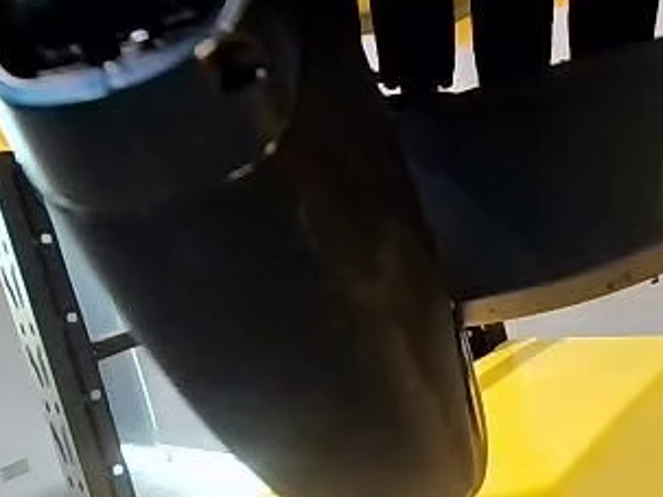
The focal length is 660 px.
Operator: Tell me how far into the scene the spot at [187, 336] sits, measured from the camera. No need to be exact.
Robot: About 0.07 m from the camera.
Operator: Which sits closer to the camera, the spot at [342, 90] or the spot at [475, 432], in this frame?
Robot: That's the spot at [342, 90].
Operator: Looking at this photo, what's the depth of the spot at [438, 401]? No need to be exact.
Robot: The spot at [438, 401] sits about 0.08 m away.
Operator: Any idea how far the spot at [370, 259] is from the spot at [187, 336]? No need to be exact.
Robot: Around 0.02 m, point to point.
